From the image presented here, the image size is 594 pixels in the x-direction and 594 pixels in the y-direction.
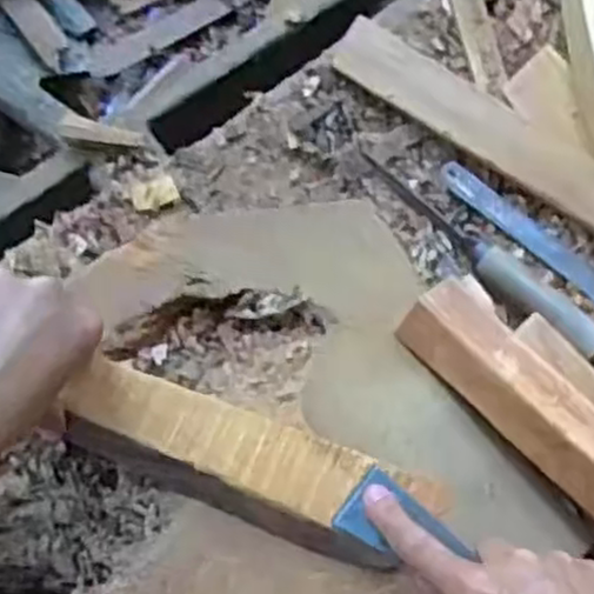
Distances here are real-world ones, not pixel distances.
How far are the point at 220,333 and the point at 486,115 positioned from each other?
0.292 m

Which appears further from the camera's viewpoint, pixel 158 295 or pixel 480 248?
pixel 480 248

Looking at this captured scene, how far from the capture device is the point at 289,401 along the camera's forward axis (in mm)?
514

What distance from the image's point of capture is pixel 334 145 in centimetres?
71.7

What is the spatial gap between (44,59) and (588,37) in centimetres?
96.7

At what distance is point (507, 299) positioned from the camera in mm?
651

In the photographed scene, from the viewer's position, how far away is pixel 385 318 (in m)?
0.622

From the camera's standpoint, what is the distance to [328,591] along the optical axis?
0.464 metres

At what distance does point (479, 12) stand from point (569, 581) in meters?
0.509

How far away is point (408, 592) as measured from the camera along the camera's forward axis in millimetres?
461

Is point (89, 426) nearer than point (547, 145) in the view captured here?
Yes

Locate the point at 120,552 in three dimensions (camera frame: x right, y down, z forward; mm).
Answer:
(-103, 149, 503)

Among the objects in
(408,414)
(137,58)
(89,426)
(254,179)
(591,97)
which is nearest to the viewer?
(89,426)

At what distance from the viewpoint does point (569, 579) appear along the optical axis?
1.229 feet

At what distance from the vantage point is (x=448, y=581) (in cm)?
38.9

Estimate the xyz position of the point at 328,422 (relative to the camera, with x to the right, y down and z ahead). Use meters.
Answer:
(0.019, 0.075, 0.508)

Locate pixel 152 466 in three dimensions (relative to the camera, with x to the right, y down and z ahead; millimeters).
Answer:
(-83, 98, 500)

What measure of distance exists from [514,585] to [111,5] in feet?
4.036

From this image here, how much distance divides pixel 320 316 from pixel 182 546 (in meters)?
0.175

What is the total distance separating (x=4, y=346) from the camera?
15.90 inches

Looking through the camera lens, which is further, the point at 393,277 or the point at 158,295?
the point at 393,277

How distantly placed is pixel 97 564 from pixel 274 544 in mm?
115

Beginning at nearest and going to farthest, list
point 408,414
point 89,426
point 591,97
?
1. point 89,426
2. point 408,414
3. point 591,97
